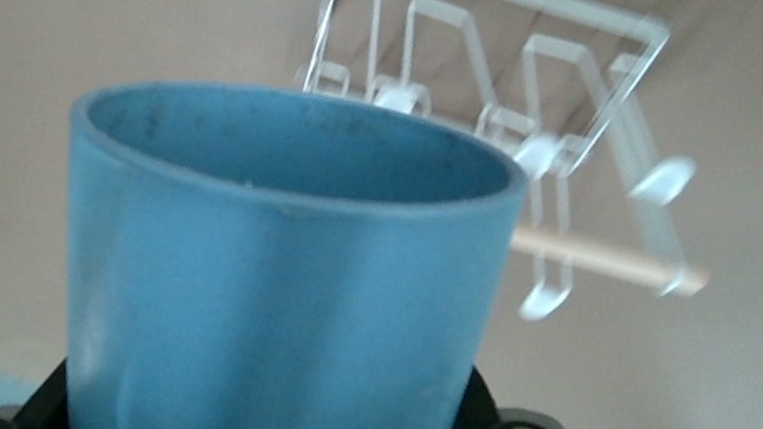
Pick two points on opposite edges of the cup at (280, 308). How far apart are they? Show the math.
True size ≈ 7.0 cm
Opposite edges: (68, 308), (489, 308)
Size in the image = 489 - 68 = 421 px
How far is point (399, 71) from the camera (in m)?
0.497
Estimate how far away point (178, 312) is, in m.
0.089
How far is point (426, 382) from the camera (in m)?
0.101
